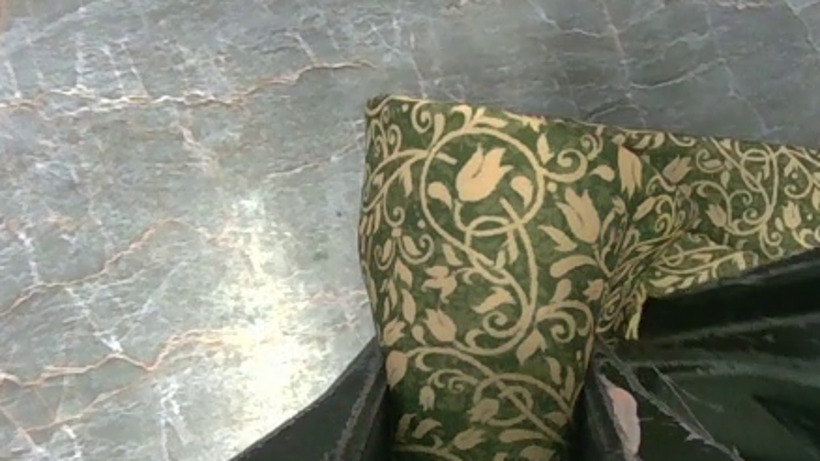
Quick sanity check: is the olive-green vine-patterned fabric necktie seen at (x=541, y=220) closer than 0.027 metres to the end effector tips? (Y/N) N
